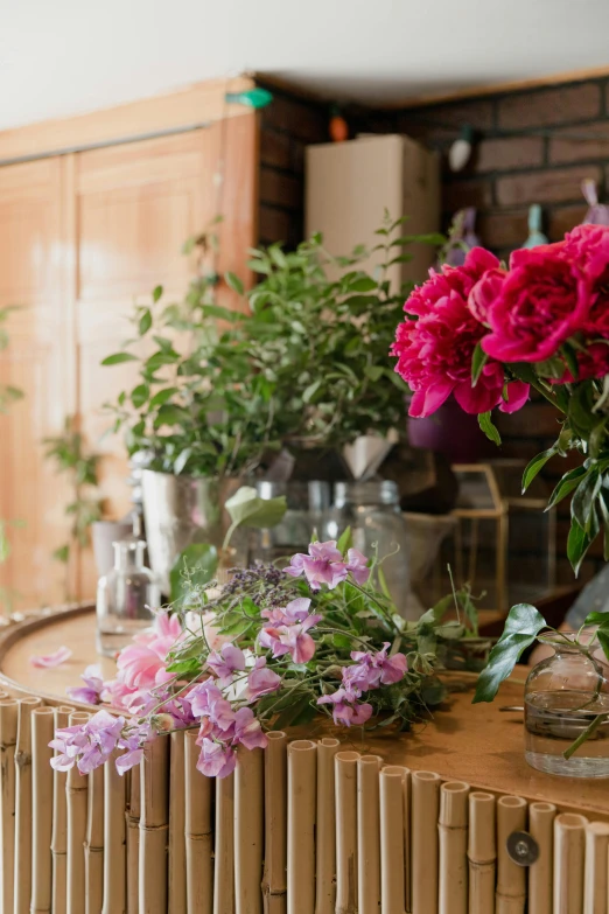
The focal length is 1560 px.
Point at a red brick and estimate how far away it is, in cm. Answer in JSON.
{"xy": [550, 106], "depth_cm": 321.8}
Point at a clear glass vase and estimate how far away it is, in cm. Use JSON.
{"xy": [125, 598], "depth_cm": 177.4}
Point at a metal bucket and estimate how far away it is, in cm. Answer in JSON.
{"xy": [182, 516], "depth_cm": 182.4}
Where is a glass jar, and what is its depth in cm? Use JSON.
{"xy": [377, 534], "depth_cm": 180.7}
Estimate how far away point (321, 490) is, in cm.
186.0
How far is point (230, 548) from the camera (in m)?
1.779
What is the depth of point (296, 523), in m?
1.852
